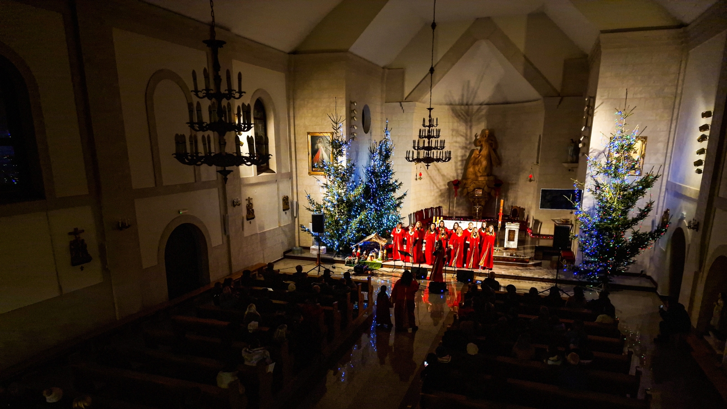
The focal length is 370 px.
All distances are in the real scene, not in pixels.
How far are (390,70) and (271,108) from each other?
19.9 feet

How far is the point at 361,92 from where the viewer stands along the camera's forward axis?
14.3 metres

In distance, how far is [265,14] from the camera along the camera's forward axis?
1055 cm

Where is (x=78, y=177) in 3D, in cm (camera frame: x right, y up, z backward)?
(-541, 51, -698)

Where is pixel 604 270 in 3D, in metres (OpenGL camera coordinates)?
(6.33, -1.74, -9.70)

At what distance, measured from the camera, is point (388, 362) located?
6.88 metres

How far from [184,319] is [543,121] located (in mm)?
14424

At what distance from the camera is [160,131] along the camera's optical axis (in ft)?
28.5

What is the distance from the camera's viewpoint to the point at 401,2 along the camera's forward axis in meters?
12.4

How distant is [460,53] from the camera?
14742 millimetres

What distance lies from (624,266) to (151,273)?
38.6ft

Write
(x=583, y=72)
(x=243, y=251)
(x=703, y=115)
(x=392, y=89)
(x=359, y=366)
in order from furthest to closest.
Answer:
1. (x=392, y=89)
2. (x=583, y=72)
3. (x=243, y=251)
4. (x=703, y=115)
5. (x=359, y=366)

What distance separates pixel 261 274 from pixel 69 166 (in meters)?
5.28

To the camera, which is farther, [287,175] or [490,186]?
[490,186]

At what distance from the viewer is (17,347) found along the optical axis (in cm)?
623

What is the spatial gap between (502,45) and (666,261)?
9198mm

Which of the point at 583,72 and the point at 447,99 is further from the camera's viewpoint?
the point at 447,99

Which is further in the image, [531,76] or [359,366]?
[531,76]

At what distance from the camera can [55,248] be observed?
6695 millimetres

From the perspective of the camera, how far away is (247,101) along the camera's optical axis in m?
11.2

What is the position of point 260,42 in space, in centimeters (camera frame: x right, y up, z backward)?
(-324, 507, -1154)

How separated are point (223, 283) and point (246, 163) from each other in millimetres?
4197

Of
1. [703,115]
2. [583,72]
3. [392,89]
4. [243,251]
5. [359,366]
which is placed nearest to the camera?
[359,366]
